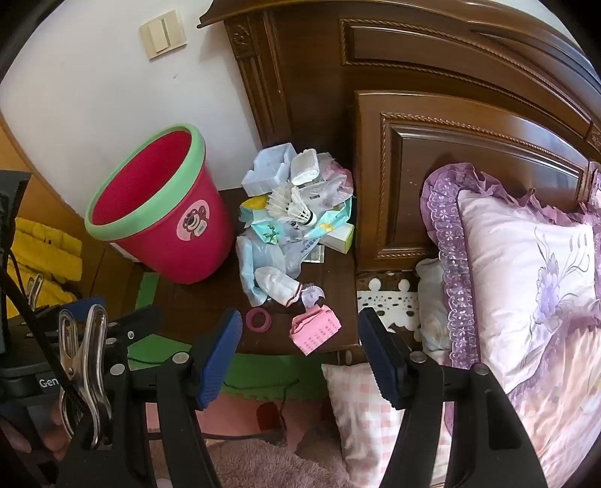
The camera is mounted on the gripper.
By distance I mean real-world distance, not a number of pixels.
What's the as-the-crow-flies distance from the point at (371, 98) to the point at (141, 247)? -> The actual distance between the point at (371, 98) and the point at (141, 247) is close to 39.6 centimeters.
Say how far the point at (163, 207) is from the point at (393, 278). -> The real-world distance between the point at (163, 207) and the point at (393, 278) is approximately 44.9 centimeters.
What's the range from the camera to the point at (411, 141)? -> The distance from the camera to the point at (411, 141) is 29.6 centimeters.
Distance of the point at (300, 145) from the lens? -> The point at (300, 145) has a depth from the camera of 43.0 centimeters.
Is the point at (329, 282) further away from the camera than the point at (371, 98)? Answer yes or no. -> yes
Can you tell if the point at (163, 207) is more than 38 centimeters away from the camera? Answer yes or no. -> no
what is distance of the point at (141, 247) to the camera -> The distance from the camera to the point at (141, 247) is 28.2 centimeters.
